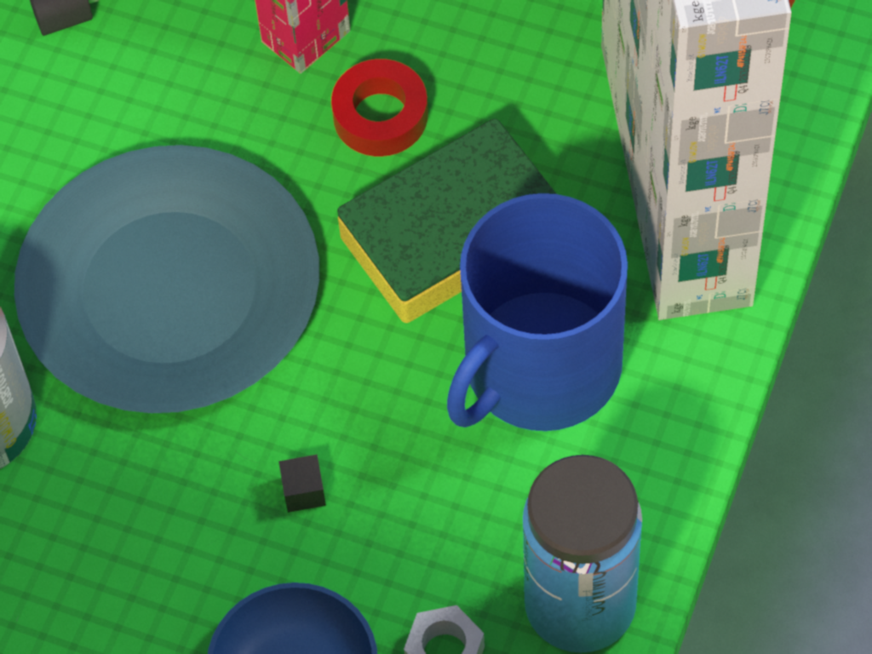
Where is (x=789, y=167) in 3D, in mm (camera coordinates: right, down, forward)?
(212, -96, 1720)

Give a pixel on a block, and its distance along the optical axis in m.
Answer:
[302,483], 1.609 m

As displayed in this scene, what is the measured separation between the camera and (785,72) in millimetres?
1751

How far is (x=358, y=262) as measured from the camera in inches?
66.92

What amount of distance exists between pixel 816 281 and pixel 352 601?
3.311 ft

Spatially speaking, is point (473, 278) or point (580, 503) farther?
point (473, 278)

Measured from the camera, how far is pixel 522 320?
1673 millimetres

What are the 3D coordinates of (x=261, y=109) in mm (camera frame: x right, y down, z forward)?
(-107, -133, 1752)

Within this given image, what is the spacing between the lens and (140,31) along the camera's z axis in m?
1.783

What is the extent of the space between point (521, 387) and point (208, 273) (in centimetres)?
21.7

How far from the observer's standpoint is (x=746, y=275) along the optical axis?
164.1cm

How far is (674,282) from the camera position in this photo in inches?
64.38

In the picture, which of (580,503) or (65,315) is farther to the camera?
(65,315)

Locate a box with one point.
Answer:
(697, 138)

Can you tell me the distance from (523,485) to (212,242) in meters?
0.243

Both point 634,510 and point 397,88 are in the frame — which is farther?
point 397,88

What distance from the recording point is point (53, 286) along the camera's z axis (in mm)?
1687

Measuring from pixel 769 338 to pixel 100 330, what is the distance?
391 mm

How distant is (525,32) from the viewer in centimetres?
177.2
